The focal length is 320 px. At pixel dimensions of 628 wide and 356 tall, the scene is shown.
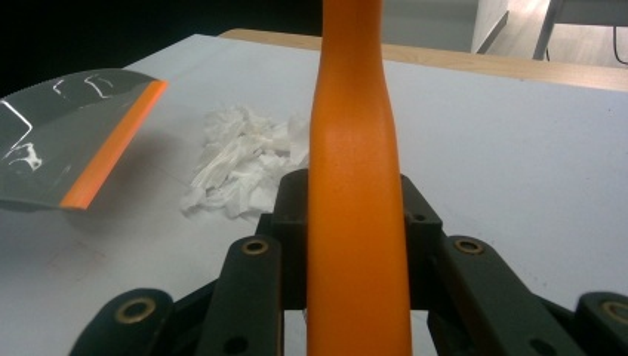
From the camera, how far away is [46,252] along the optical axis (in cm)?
25.9

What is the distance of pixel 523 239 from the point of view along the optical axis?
8.20 inches

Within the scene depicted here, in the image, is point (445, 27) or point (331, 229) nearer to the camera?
point (331, 229)

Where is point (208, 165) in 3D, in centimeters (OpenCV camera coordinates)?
(-9.4, -1.1, 28.7)

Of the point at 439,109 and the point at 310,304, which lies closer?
the point at 310,304

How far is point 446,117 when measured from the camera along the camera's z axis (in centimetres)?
31.9

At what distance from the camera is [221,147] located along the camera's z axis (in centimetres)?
29.1

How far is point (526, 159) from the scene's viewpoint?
261 mm

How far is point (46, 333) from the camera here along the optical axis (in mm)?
207

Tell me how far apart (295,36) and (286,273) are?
0.621 m

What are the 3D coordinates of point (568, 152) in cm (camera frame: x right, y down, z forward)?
(20.7, -2.1, 26.0)

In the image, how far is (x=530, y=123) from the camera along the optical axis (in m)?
0.292

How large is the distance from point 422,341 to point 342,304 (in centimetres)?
13.3

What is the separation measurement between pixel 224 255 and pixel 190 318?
0.175 m

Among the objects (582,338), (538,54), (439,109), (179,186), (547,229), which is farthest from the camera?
(538,54)

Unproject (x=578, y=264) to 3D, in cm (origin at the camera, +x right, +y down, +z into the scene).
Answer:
(15.8, 5.2, 19.1)

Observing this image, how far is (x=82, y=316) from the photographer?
0.211 meters

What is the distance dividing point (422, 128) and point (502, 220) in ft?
0.397

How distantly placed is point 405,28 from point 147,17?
134.2cm

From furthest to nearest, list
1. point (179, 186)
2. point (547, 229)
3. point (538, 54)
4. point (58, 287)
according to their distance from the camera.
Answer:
1. point (538, 54)
2. point (179, 186)
3. point (58, 287)
4. point (547, 229)

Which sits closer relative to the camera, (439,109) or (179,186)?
(179,186)

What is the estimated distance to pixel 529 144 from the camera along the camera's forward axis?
0.895 ft

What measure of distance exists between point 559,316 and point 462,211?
0.180 m
